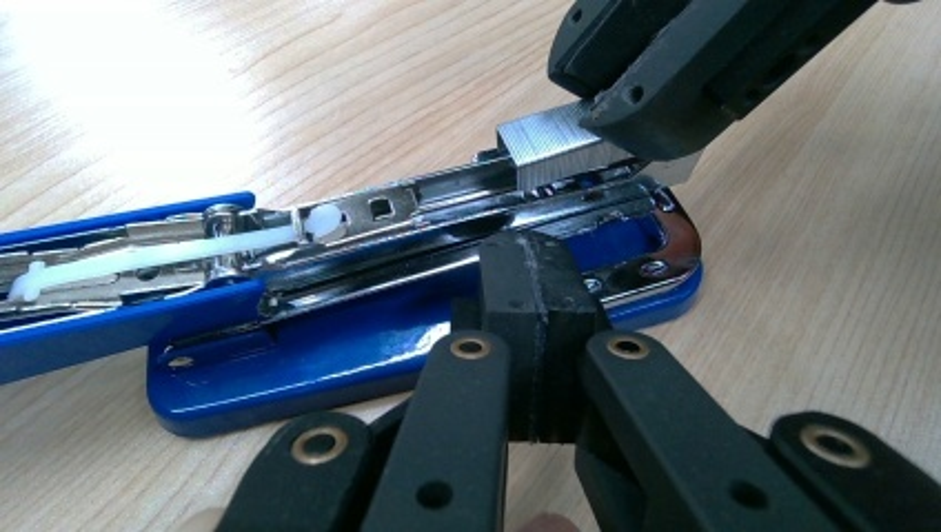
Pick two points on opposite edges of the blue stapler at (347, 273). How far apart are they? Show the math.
True span ≈ 4.3 cm
Opposite edges: (331, 200), (376, 395)
Apparent span = sqrt((376 - 331)^2 + (395 - 200)^2) = 200 px
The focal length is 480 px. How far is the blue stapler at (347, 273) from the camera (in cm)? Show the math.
Distance from the camera = focal length * true span / apparent span = 480 * 4.3 / 200 = 10.3 cm
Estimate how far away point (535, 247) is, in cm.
8.1
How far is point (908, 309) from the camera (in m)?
0.129
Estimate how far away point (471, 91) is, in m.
0.174
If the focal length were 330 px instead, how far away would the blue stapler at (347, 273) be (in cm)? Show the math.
Distance from the camera = focal length * true span / apparent span = 330 * 4.3 / 200 = 7.1 cm
